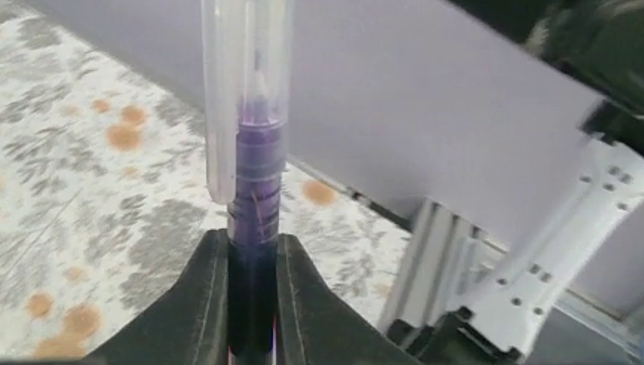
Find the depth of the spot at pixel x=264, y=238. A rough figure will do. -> 12 cm
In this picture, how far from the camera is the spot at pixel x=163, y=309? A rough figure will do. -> 10 cm
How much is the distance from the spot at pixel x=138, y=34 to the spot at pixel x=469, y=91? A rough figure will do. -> 44 cm
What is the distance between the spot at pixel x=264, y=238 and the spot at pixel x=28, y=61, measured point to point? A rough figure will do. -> 72 cm
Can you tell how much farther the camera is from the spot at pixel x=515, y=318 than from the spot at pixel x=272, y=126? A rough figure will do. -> 39 cm
